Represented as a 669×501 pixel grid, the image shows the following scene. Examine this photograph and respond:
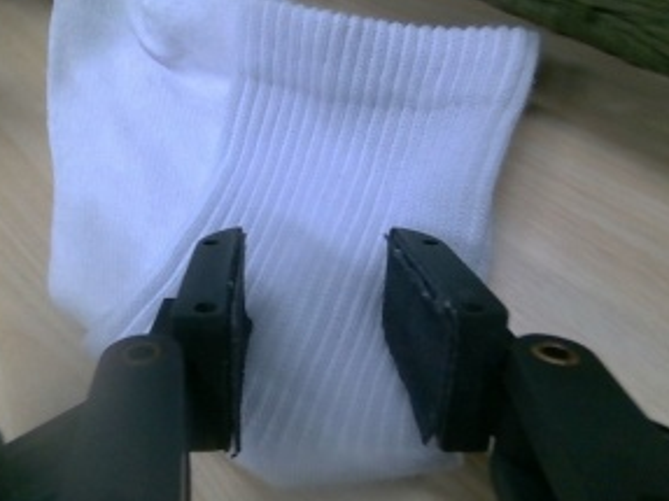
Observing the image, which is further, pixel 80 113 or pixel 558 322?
pixel 80 113

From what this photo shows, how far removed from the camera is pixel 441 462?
0.087m

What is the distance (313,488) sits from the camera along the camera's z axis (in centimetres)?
8.9

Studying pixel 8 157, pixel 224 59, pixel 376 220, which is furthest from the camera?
pixel 8 157

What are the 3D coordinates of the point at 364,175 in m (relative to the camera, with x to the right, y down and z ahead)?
(0.006, -0.015, 0.105)

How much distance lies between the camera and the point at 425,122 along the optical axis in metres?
0.103

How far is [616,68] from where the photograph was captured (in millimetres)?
129

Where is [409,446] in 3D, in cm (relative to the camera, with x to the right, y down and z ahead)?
(1.2, 3.2, 8.5)

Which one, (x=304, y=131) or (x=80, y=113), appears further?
(x=80, y=113)

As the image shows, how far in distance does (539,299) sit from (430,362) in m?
0.046

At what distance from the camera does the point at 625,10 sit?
0.391 ft

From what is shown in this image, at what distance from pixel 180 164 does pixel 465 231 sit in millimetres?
68

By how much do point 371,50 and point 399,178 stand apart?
0.088ft

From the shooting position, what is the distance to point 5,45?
175 mm

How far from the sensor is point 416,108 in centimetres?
10.4

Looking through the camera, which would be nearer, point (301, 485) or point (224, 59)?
point (301, 485)

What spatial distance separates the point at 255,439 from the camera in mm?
89

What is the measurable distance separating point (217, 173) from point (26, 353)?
7.2 cm

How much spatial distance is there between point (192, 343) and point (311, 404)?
0.029m

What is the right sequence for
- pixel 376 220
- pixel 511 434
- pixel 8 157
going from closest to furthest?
pixel 511 434 → pixel 376 220 → pixel 8 157

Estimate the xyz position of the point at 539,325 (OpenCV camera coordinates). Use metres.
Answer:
(0.042, 0.015, 0.110)

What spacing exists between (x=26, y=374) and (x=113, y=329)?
0.042 meters

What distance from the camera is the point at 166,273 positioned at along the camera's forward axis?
10.3 centimetres
